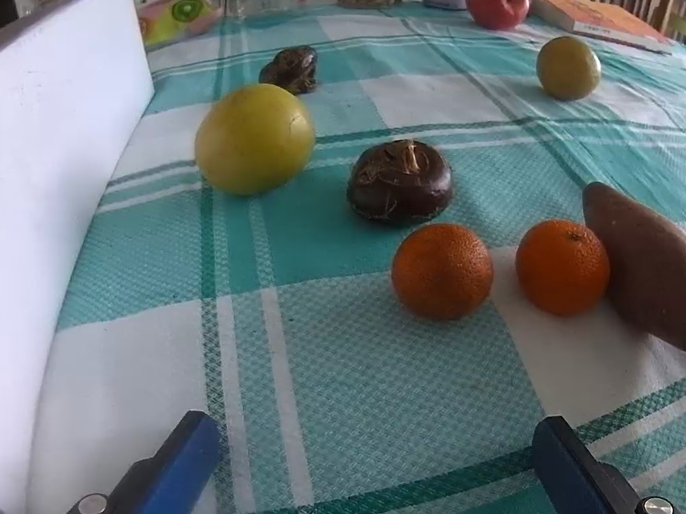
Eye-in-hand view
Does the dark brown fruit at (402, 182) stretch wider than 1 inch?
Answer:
yep
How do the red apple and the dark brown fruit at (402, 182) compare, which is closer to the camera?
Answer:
The dark brown fruit is nearer the lens.
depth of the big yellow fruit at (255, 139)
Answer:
Around 6.1 inches.
